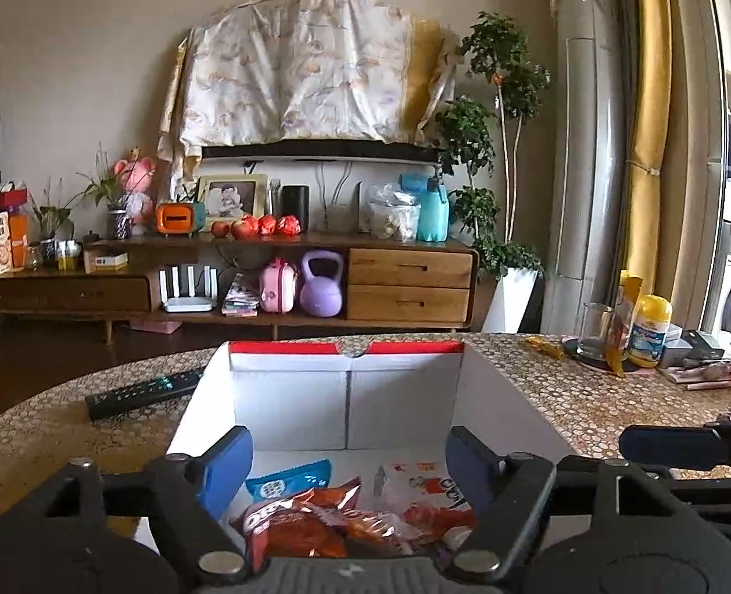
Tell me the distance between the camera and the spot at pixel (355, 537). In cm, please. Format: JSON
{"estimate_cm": 20}
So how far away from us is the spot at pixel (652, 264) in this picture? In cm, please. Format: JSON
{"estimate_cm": 150}
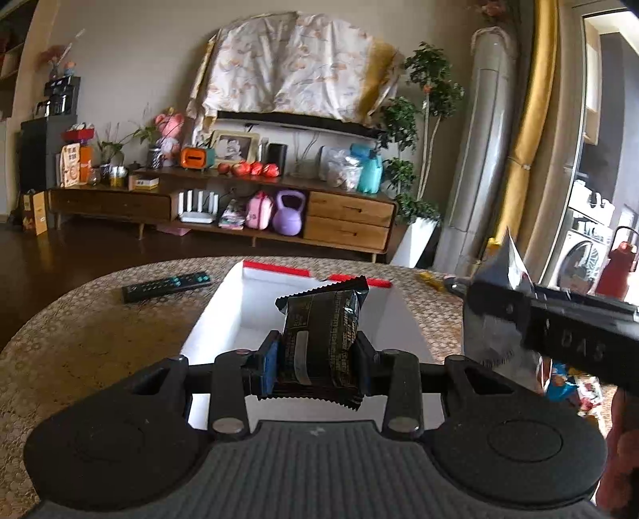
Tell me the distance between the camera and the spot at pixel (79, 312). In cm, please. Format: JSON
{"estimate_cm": 35}
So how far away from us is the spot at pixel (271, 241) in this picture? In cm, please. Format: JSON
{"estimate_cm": 195}
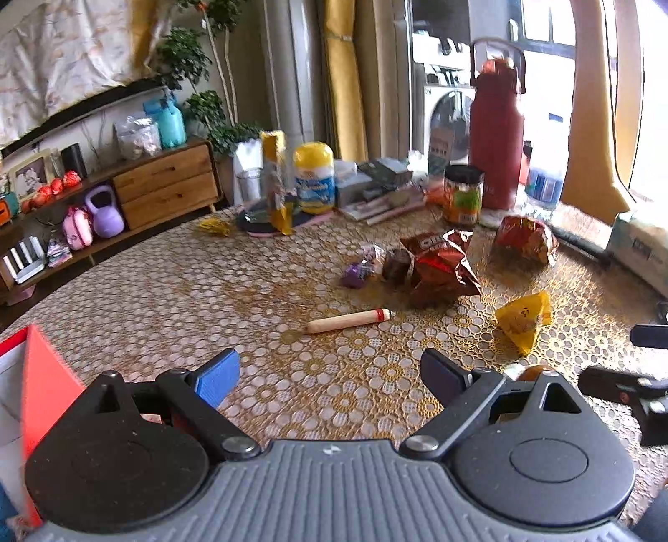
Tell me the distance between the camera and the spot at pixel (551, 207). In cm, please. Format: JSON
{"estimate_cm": 43}
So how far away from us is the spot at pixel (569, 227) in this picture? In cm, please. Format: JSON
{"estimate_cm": 43}
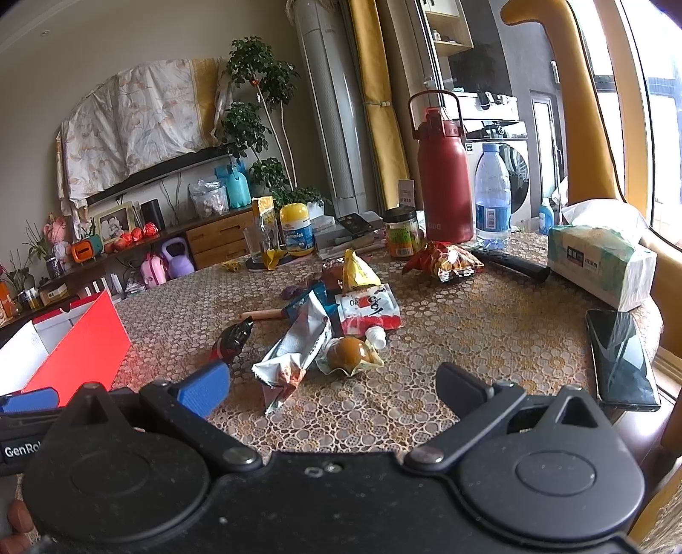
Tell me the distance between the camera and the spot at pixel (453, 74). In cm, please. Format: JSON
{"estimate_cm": 191}
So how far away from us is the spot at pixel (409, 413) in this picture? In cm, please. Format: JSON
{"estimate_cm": 25}
